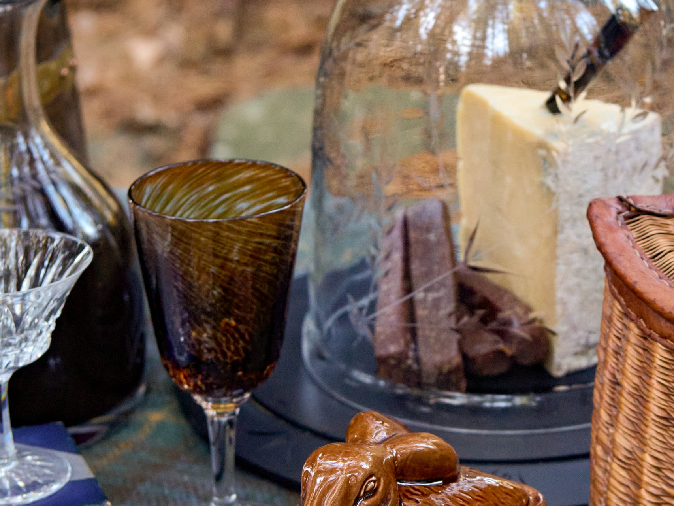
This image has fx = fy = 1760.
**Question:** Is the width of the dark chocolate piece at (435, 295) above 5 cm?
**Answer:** no

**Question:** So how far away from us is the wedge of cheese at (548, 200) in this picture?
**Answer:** Roughly 88.0 cm from the viewpoint.

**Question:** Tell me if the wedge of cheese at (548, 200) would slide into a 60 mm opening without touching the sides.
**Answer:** no

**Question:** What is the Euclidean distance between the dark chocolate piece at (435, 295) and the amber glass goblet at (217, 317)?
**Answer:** I'd say 16.1 cm.

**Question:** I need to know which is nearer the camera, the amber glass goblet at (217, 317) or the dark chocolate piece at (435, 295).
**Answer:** Closer: the amber glass goblet

